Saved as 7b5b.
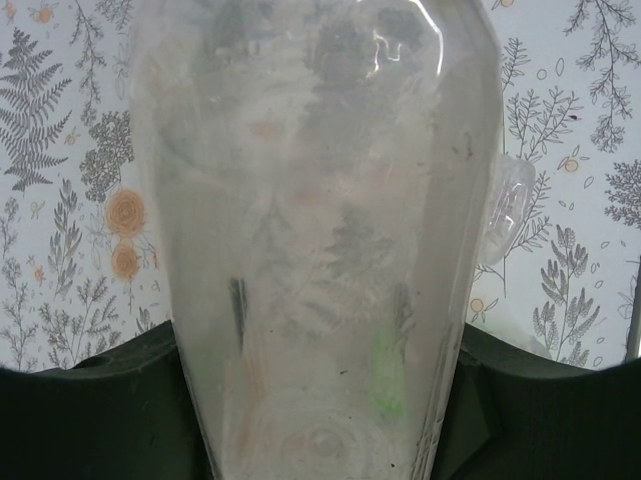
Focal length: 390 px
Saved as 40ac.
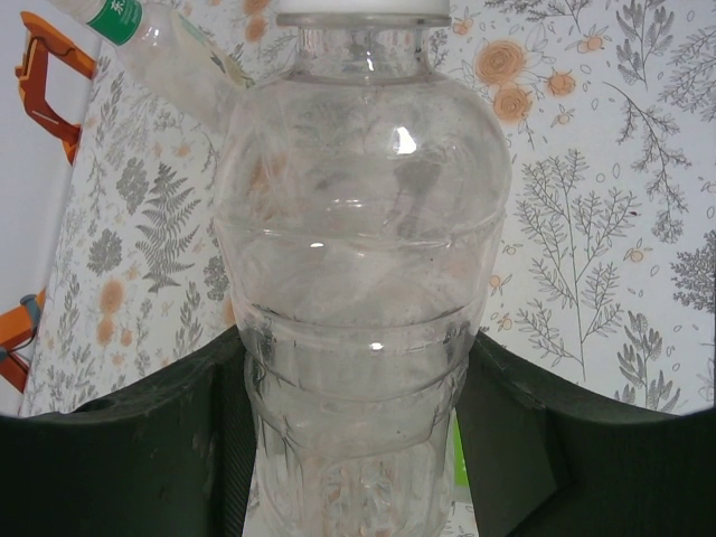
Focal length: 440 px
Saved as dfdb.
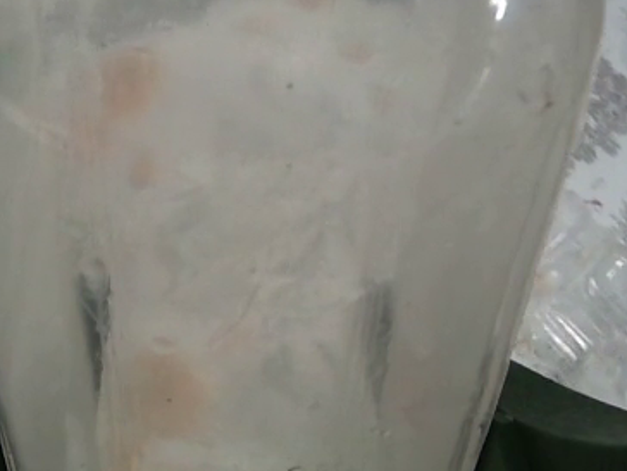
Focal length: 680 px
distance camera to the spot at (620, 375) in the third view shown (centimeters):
34.9
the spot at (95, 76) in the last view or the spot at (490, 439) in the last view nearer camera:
spot at (490, 439) in the last view
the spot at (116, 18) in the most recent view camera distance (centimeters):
41.4
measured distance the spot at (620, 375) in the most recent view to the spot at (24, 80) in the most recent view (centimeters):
37.4
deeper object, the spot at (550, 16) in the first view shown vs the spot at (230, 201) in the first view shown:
spot at (230, 201) in the first view shown
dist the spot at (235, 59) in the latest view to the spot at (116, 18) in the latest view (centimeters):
8.6
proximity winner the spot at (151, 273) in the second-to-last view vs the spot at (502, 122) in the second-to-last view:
spot at (502, 122) in the second-to-last view
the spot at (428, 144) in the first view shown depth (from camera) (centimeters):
27.8
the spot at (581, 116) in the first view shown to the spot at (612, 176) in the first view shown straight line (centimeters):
4.2
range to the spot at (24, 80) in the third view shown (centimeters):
40.7
